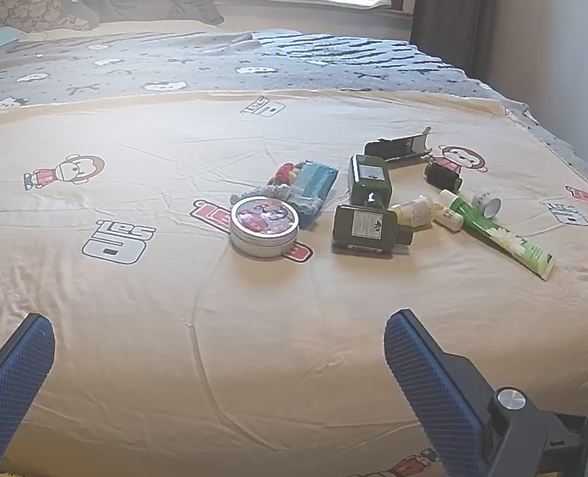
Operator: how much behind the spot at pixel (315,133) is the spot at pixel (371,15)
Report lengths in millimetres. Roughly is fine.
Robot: 1081 millimeters, approximately.
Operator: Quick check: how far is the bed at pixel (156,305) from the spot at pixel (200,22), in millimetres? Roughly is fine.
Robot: About 1589 millimeters apart.
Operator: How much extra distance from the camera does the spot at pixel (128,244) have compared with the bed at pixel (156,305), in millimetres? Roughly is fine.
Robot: Just about 54 millimeters.
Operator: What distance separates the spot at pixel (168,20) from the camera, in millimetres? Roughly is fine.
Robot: The depth is 1493 millimeters.
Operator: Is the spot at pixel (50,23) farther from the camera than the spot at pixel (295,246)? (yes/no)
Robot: yes
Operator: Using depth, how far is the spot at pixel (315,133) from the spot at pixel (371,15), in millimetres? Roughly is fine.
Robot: 1445 millimeters or so.
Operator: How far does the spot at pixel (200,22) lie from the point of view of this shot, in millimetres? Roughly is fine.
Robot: The depth is 1538 millimeters.
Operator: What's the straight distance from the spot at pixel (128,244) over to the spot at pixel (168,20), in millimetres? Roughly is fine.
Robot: Estimated: 1500 millimeters.
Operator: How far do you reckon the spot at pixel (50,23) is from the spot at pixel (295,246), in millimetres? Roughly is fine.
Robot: About 1656 millimeters, straight-line.
